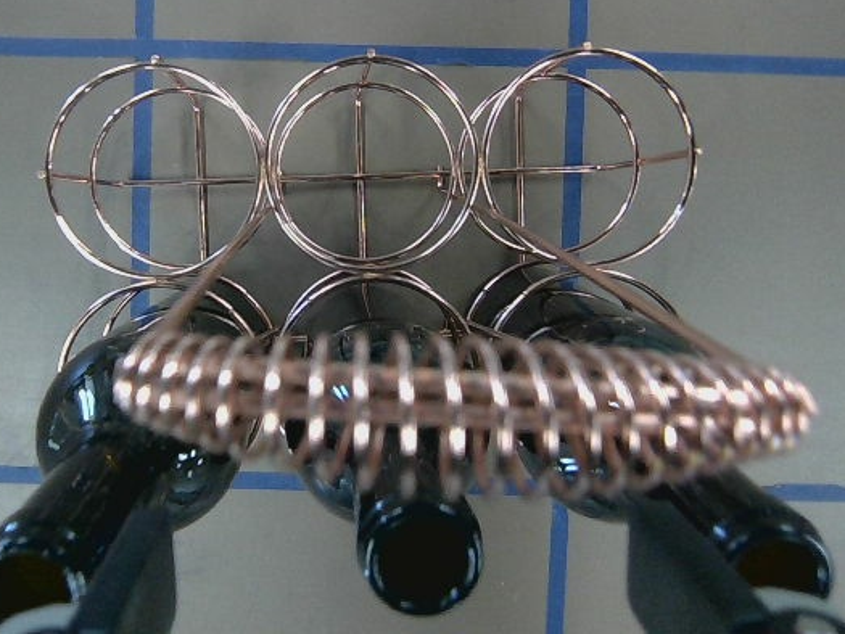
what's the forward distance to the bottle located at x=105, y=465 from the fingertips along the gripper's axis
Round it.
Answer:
Around 0.03 m
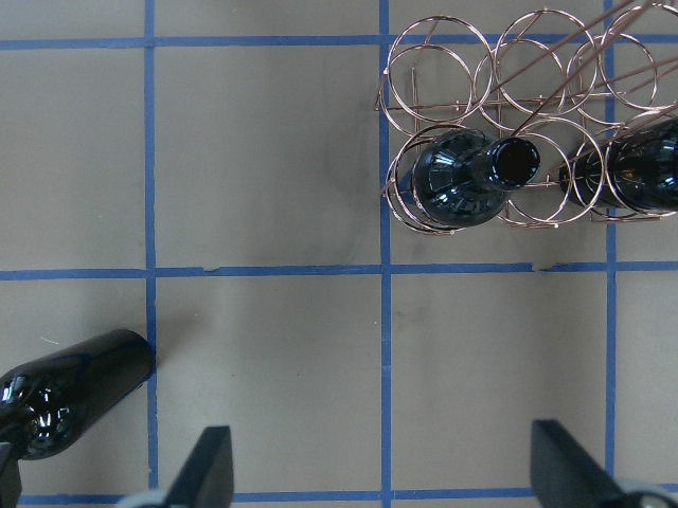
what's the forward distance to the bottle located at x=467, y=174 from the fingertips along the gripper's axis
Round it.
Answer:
Around 0.17 m
